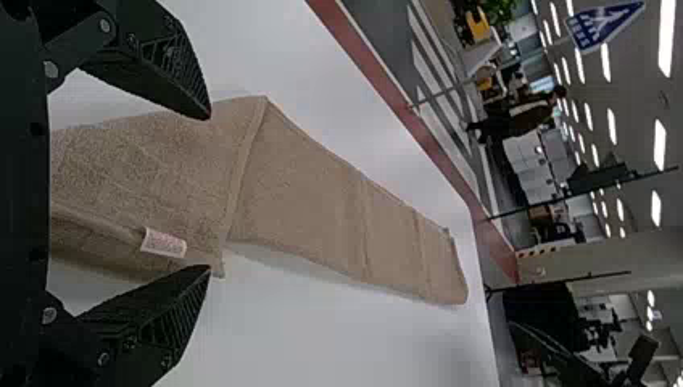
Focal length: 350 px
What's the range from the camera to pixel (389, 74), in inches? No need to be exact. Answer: Approximately 137 in.
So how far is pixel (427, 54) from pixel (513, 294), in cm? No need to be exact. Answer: Approximately 363 cm.
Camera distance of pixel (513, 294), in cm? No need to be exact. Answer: Approximately 421 cm.
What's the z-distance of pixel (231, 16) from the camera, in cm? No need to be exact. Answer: Approximately 40 cm.
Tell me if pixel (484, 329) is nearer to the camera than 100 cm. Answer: Yes.
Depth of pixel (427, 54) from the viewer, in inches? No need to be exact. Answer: Approximately 211 in.
